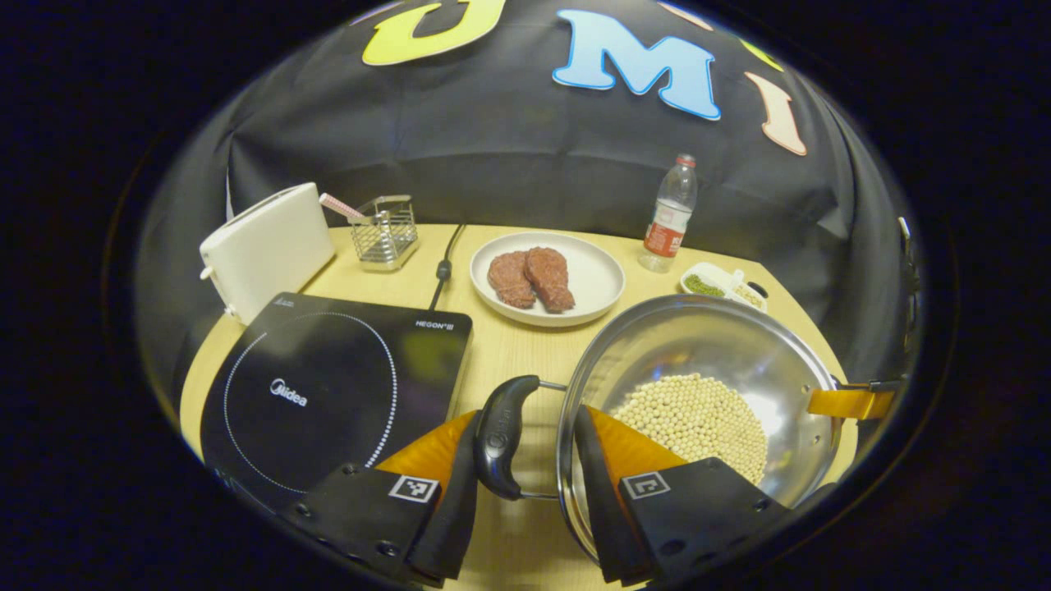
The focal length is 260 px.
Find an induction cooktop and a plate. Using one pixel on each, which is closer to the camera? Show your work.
Induction cooktop: pixel (337, 378), depth ≈ 16.5 cm
Plate: pixel (596, 272), depth ≈ 39.3 cm
Depths: 16.5 < 39.3
Closer to the camera: induction cooktop
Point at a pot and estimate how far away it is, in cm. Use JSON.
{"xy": [687, 333], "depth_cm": 22.1}
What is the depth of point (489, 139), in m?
0.41
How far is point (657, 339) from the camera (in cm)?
21.5
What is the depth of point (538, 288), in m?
0.34
